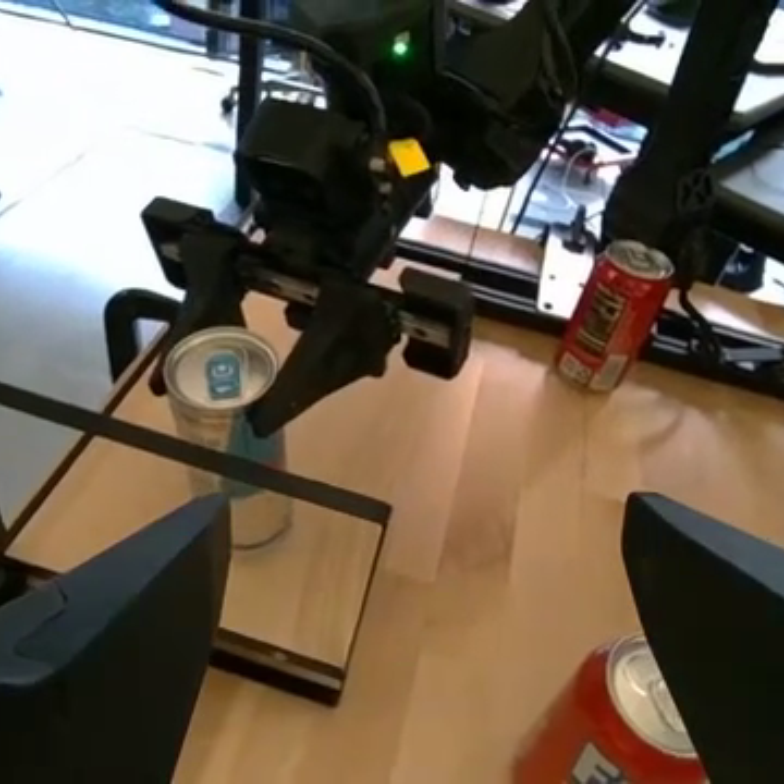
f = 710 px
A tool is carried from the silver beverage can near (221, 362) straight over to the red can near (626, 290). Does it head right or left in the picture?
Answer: right
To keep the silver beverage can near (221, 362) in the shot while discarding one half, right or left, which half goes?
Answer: right
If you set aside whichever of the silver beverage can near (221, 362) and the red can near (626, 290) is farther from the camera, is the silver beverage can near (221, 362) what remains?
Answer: yes
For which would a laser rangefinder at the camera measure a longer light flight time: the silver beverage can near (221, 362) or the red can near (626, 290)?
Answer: the red can
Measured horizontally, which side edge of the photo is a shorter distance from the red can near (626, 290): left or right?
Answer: right
